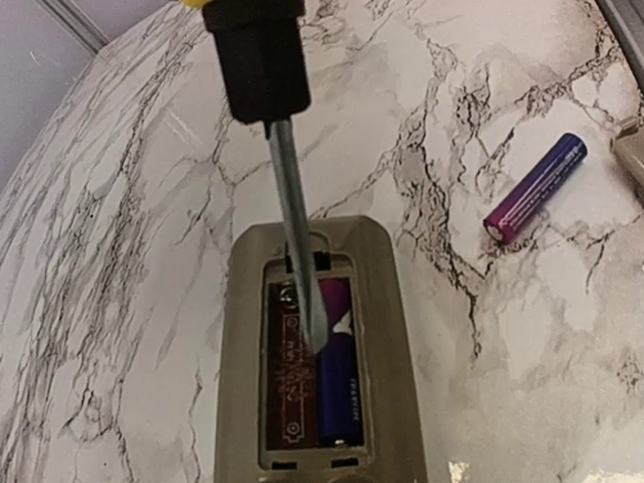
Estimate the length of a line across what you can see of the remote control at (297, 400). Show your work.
True span ≈ 4.7 cm
Edges: (217, 400), (417, 400)
Span in pixels = 417 - 217 = 200 px
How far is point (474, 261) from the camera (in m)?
0.123
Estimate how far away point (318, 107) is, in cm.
19.9
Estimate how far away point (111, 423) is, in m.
0.168
